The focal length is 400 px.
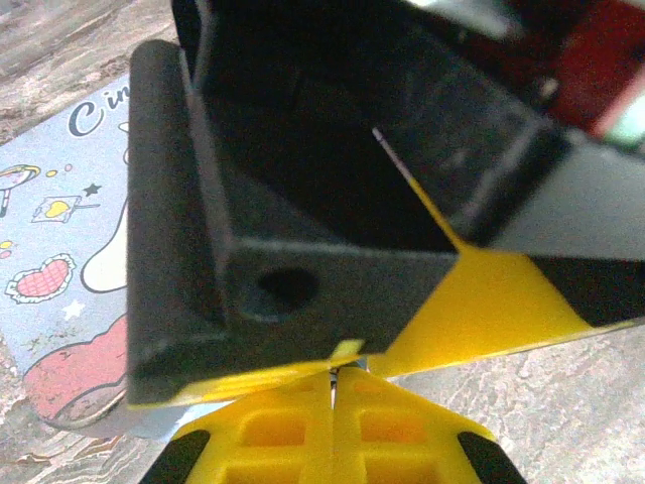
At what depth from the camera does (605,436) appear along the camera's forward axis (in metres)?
0.142

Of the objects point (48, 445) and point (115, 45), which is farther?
point (115, 45)

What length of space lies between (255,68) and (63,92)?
351 millimetres

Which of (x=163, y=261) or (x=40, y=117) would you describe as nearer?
(x=163, y=261)

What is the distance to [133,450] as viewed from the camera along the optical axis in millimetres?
160

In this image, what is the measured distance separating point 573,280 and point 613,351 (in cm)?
12.2

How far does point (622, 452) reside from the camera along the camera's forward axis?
0.456ft

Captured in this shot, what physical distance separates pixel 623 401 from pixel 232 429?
0.154 metres

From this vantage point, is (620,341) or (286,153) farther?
(620,341)

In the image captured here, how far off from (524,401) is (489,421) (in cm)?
1.6

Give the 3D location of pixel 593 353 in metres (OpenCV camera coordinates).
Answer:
(0.107, 0.045, 0.158)

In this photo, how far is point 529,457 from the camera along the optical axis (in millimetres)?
142

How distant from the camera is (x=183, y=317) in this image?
0.036 meters

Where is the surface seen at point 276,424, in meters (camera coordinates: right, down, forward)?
(-0.009, 0.033, 0.072)

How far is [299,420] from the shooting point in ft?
0.228

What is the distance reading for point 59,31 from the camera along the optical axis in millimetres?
365

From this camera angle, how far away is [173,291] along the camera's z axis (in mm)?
37

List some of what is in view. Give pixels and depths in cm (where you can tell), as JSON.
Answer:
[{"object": "marbled grey worktop", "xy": [549, 403], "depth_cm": 15.0}, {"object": "large black housing", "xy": [333, 202], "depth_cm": 3.7}, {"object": "star", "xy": [93, 189]}, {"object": "red heart", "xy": [42, 275]}]
